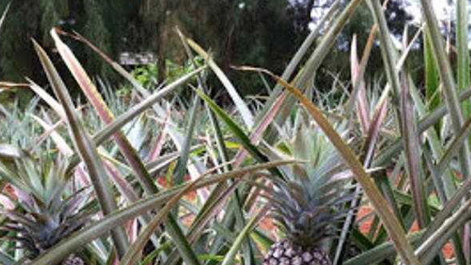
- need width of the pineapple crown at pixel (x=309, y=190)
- Something like 12 cm.
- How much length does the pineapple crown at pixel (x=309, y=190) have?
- I make the pineapple crown at pixel (x=309, y=190) about 17 cm.
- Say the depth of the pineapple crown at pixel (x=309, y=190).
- That's 151 cm.
